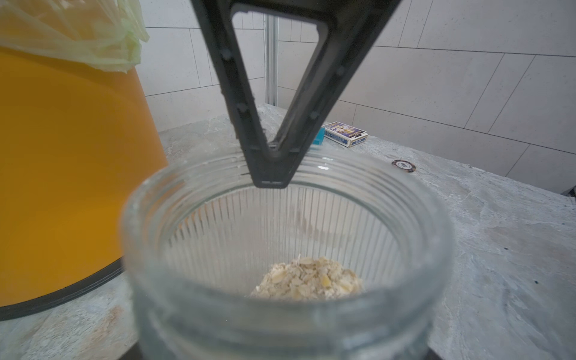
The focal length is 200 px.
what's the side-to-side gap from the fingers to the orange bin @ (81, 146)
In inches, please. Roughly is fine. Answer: Best guess: 6 in to the left.
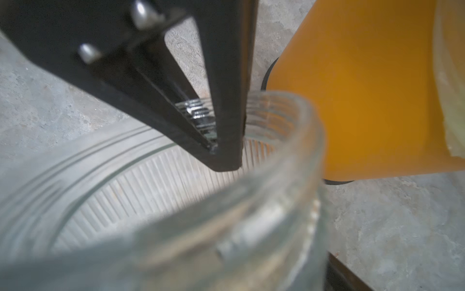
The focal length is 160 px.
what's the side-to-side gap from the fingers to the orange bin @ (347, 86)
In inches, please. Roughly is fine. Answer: Best guess: 4 in to the right.
